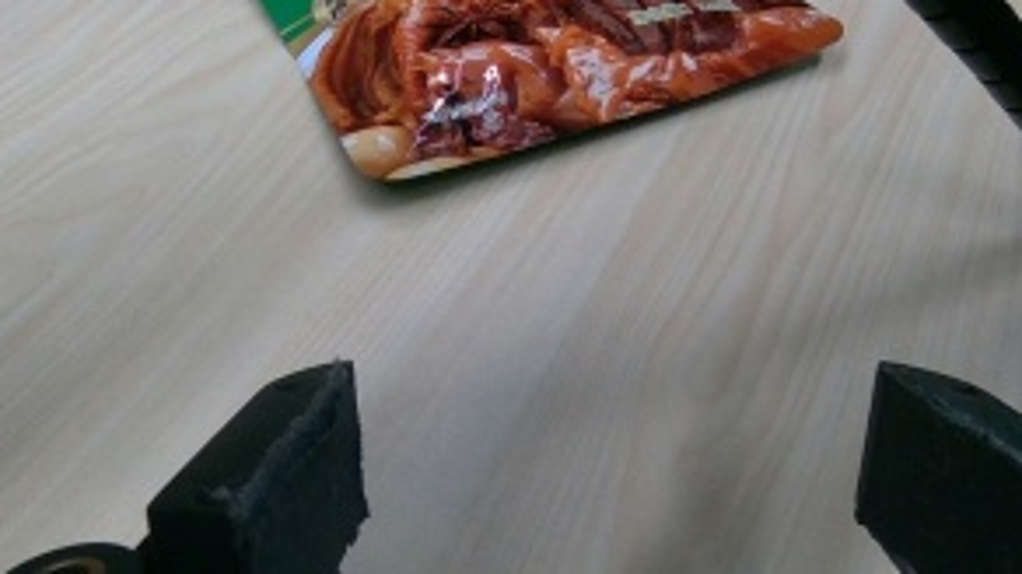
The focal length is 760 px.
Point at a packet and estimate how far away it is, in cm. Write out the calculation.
Position in the image: (477, 50)
Edges: (299, 63), (789, 63)
Apparent span = 789 - 299 = 490 px
Physical span ~ 15.2 cm
Depth = focal length * physical span / apparent span = 760 * 15.2 / 490 = 23.6 cm
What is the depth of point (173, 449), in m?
0.161
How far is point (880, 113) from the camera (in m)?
0.228
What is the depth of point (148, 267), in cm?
19.0
